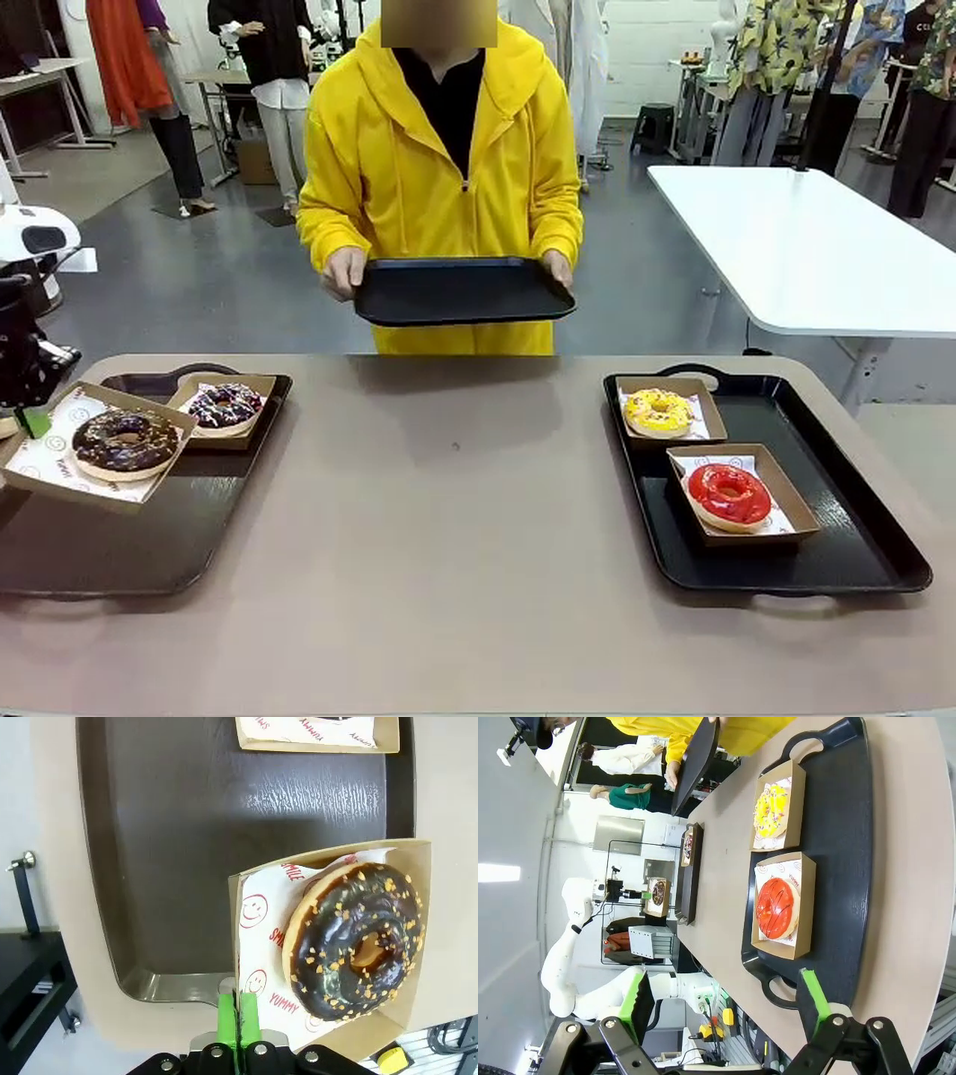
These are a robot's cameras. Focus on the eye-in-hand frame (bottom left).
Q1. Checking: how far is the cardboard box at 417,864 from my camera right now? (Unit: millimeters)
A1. Close to 179 mm.

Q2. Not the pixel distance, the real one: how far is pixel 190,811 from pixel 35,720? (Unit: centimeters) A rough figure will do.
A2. ~19 cm

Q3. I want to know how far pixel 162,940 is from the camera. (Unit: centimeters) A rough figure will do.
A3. Approximately 31 cm.

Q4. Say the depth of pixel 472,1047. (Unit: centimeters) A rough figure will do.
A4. About 57 cm.

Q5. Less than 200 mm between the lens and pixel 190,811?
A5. no

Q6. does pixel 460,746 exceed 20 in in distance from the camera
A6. no

